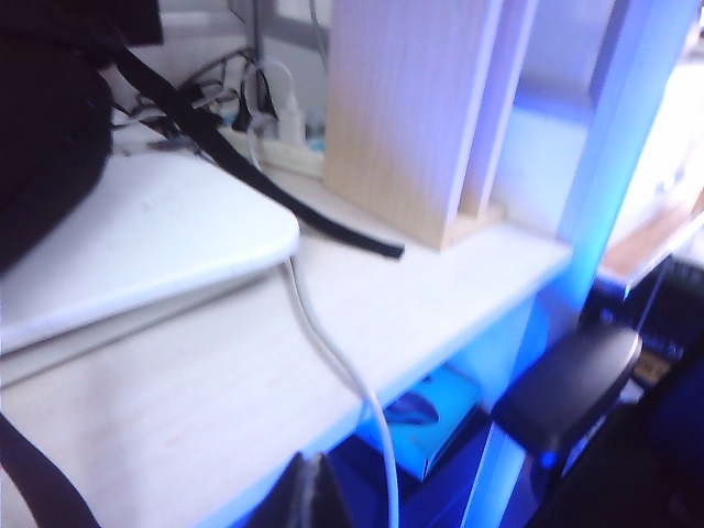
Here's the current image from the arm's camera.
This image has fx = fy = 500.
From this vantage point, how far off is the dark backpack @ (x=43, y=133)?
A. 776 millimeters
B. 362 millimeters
B
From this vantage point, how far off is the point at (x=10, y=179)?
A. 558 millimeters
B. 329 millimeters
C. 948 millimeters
B
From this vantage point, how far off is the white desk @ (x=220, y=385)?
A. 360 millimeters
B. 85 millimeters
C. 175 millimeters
A
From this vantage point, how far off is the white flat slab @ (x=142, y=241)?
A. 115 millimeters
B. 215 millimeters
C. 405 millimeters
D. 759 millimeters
C
